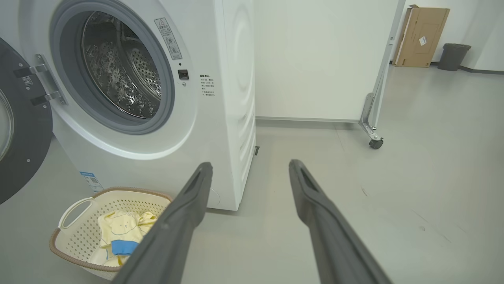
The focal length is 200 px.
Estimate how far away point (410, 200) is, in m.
0.683
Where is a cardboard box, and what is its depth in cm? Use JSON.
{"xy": [423, 37], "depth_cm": 224.6}
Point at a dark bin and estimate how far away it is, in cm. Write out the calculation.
Position in the image: (455, 56)
Edge pixels: (442, 53), (463, 59)
Span in the image = √((463 - 442)² + (59 - 53)²) = 22 px
Physical span ≈ 25.7 cm
Distance = focal length · physical span / span in the image = 200 · 25.7 / 22 = 233.6 cm
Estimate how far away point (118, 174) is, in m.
0.644
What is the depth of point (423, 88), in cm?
167.6
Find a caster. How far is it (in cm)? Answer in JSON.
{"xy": [376, 143], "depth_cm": 94.8}
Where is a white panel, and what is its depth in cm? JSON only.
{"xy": [314, 58], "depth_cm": 94.9}
